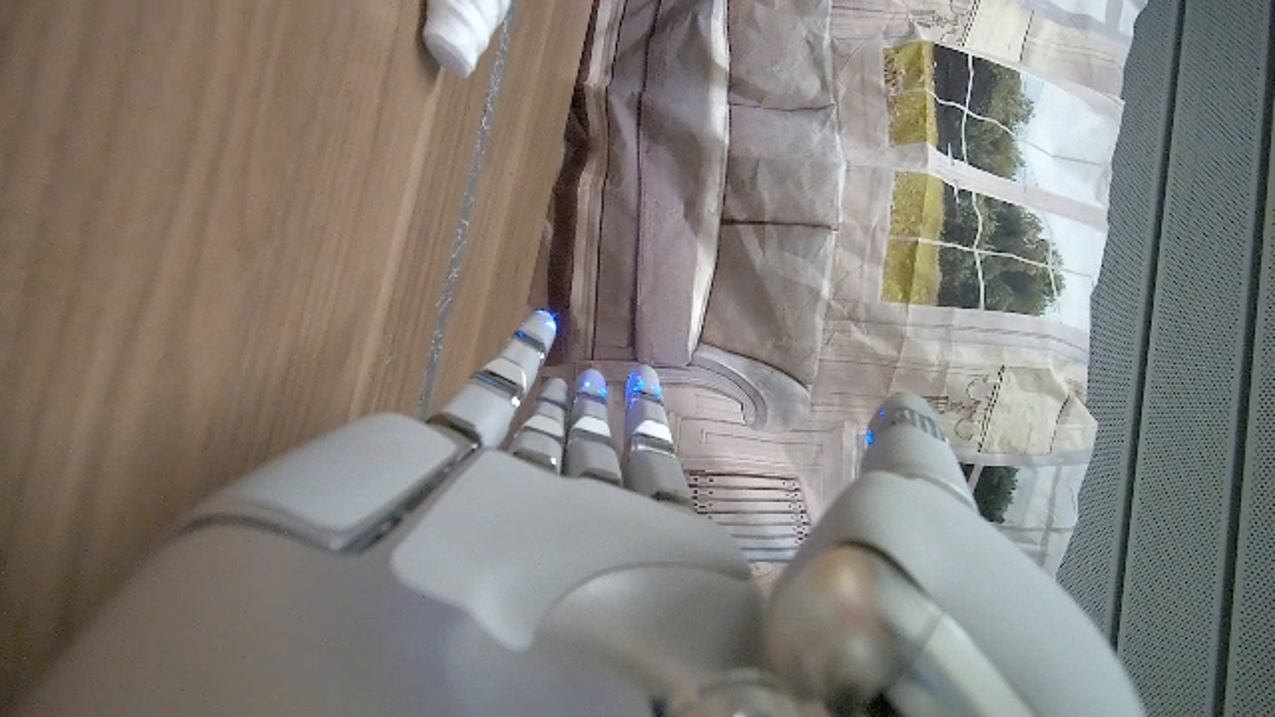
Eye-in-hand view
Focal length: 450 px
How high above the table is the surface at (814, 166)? 0.319 metres.
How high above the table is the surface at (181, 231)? 0.000 metres.
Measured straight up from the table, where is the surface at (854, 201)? 0.374 metres.
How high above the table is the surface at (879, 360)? 0.452 metres.
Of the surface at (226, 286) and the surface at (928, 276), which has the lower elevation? The surface at (226, 286).
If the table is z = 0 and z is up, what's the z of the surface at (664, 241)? 0.155 metres.
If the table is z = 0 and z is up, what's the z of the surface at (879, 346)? 0.446 metres.
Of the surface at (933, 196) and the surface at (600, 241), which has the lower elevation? The surface at (600, 241).
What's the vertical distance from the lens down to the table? 0.123 metres.
